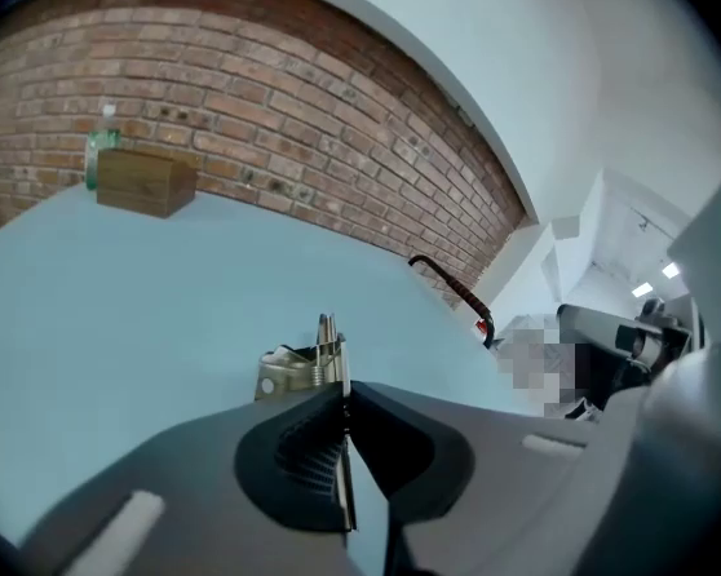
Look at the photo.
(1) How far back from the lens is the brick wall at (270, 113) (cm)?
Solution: That's 39.5cm.
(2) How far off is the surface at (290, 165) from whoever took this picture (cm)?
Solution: I'd estimate 51.1cm.
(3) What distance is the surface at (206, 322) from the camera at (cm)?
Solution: Around 18.3cm.
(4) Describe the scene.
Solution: A gripper with black fingertips reaches over a pale blue surface, close to a small metal object. A brown wooden block and a green-tinted bottle sit towards the far left, in front of a brick wall. On the right are a dark curved rod, white walls and some equipment.
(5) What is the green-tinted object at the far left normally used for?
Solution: Holding drinks or other liquids
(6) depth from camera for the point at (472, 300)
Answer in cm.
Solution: Its depth is about 60.2cm.
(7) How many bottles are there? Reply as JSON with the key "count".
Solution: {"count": 1}
